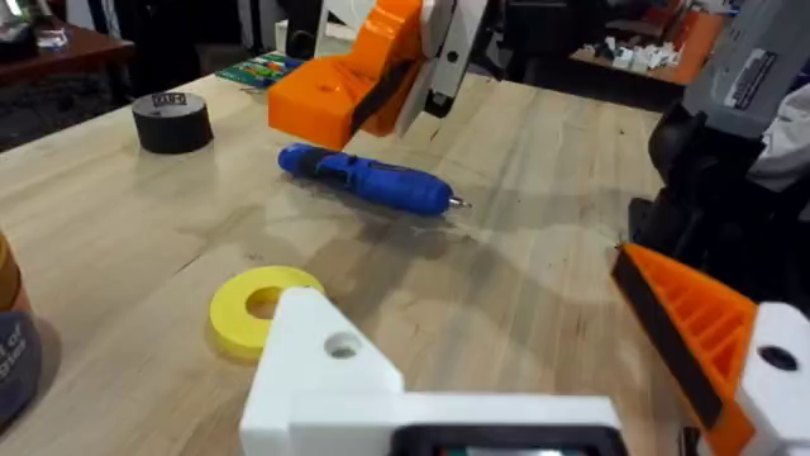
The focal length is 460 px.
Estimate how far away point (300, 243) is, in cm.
44.9
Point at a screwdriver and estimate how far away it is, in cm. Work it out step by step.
Location: (406, 189)
Opposite edges: (278, 155), (470, 206)
Size in pixels = sqrt((470 - 278)^2 + (206 - 155)^2) = 199 px
Physical size ≈ 22.9 cm
Distance = focal length * physical size / size in pixels = 460 * 22.9 / 199 = 52.9 cm
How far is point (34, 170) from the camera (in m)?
0.507
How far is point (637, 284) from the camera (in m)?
0.195
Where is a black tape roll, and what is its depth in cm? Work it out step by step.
Location: (172, 124)
Opposite edges: (137, 130), (207, 114)
Size in pixels = sqrt((207 - 137)^2 + (130 - 114)^2) = 72 px
Physical size ≈ 8.2 cm
Distance = focal length * physical size / size in pixels = 460 * 8.2 / 72 = 52.4 cm
